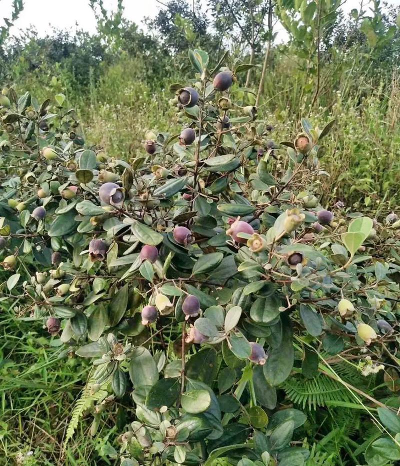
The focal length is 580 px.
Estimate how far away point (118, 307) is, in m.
0.409
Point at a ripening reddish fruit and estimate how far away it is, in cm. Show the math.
Location: (239, 229)
Endpoints: (226, 234), (252, 226)
Apparent span = √((252 − 226)² + (234 − 226)²) = 27 px
Physical span ≈ 1.6 cm
Depth = focal length × physical span / apparent span = 580 × 1.6 / 27 = 34.4 cm
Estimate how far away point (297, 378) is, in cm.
50.6
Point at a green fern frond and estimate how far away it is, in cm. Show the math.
Location: (315, 391)
Endpoints: (283, 388), (350, 394)
Apparent span = √((350 − 283)² + (394 − 388)²) = 67 px
Physical span ≈ 5.8 cm
Depth = focal length × physical span / apparent span = 580 × 5.8 / 67 = 50.2 cm
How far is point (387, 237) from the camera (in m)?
0.468
